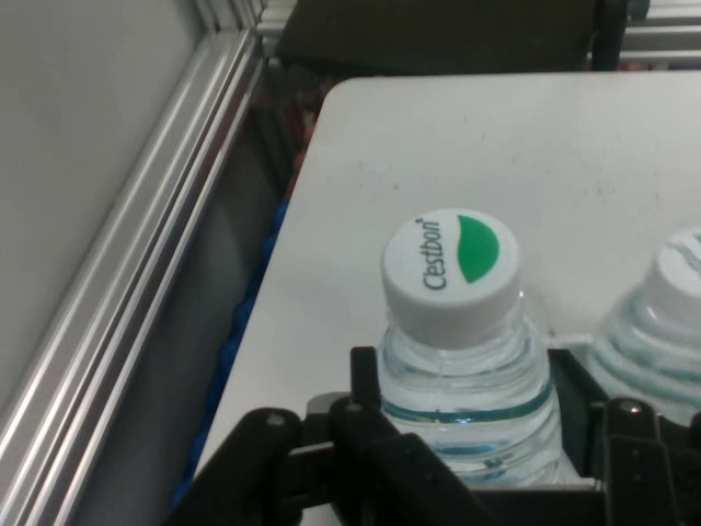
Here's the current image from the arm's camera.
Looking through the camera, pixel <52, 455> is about 52.1 cm away.
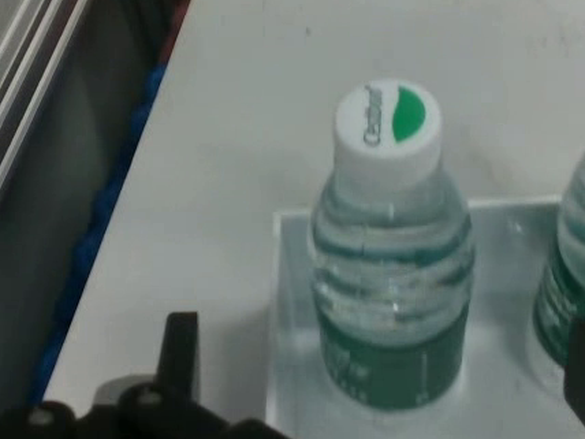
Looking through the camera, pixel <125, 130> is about 96.4 cm away.
